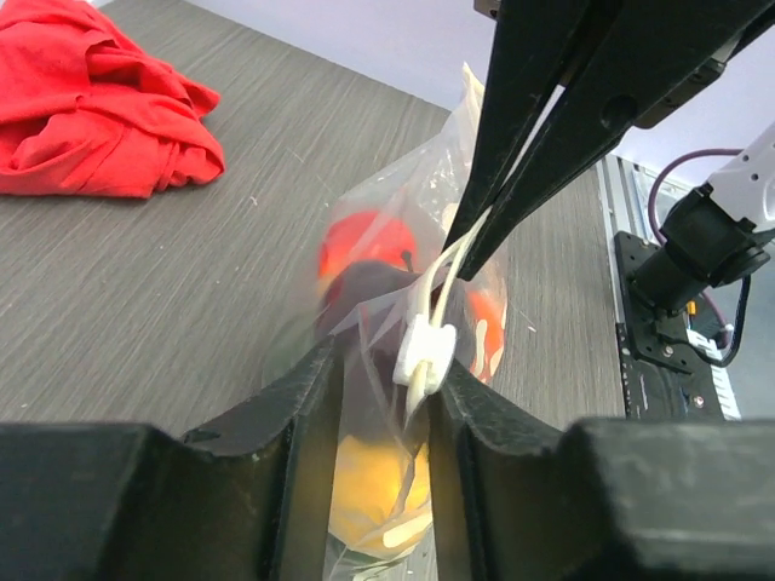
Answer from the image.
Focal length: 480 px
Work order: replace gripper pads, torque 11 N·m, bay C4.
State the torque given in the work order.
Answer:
The torque given is 11 N·m.
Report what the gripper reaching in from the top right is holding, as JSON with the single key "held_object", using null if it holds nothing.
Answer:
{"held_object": "cream-coloured edge strip of a clear plastic bag"}
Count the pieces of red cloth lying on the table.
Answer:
There is one piece of red cloth on the table.
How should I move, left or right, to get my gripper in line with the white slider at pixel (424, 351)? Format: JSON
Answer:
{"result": "right"}
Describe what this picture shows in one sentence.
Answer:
Two black robot grippers are working on a clear plastic bag with a white slider and red, dark and yellow items inside, on a grey wood-grain table with a red cloth nearby.
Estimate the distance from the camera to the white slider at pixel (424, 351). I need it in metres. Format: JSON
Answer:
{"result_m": 0.118}
